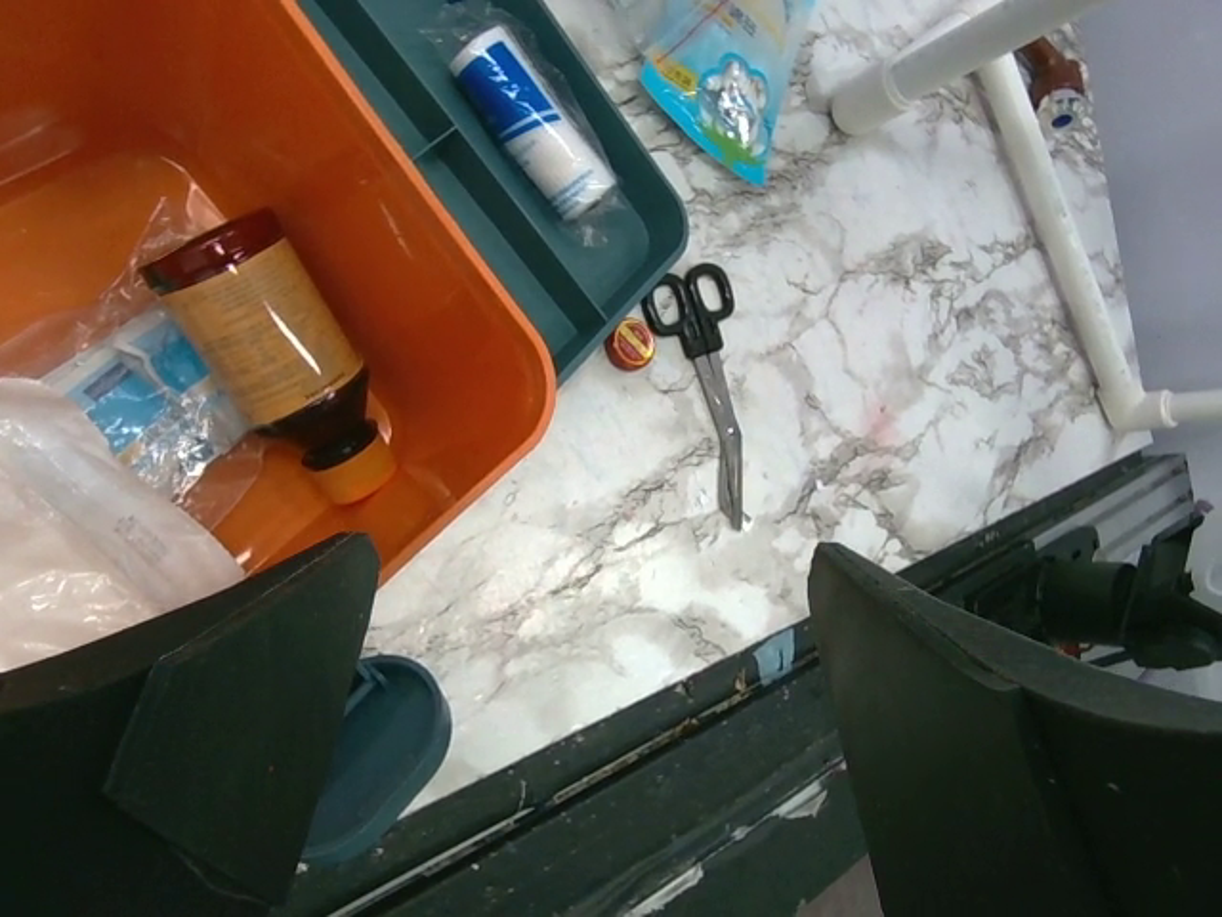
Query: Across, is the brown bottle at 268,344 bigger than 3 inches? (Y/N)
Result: N
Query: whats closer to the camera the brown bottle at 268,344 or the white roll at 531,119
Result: The brown bottle
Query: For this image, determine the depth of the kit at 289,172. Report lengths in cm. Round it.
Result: 22 centimetres
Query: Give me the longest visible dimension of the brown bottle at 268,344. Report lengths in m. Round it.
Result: 0.10 metres
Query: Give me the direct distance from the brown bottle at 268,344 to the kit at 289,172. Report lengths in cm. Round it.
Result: 5 centimetres
